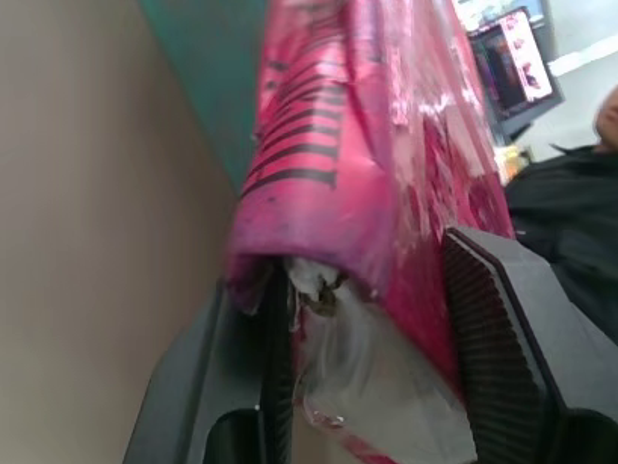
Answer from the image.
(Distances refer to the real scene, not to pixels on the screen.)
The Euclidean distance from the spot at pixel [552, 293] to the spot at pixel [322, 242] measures three centimetres.
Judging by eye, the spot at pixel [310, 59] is nine centimetres from the camera.
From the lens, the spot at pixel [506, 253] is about eight centimetres away.
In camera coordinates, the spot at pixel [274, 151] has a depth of seven centimetres.
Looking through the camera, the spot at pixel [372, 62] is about nine centimetres away.
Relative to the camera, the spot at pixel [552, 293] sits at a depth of seven centimetres.
